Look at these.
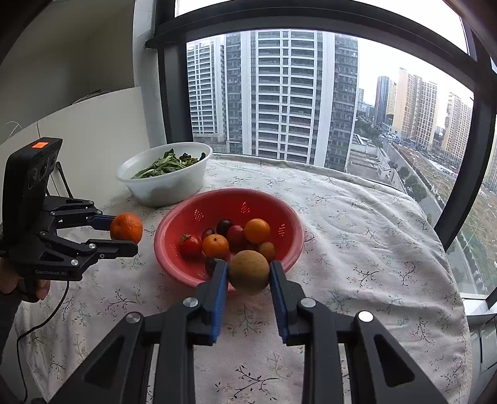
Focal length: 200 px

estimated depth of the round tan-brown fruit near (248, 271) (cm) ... 11.5
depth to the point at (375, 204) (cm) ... 38.1
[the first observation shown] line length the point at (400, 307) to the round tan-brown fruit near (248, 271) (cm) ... 23.5
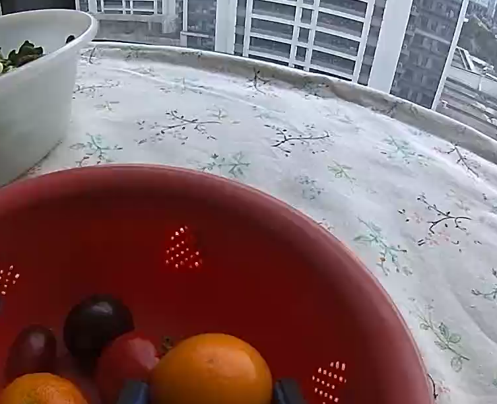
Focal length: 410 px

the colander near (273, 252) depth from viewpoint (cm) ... 14.5
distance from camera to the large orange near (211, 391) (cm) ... 9.7
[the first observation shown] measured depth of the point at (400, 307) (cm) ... 17.2
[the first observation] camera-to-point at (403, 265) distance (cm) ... 23.4
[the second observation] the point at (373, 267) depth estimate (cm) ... 20.4
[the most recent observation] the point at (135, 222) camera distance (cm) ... 15.9
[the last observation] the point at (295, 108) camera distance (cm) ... 34.0
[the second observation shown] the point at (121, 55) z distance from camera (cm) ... 42.1
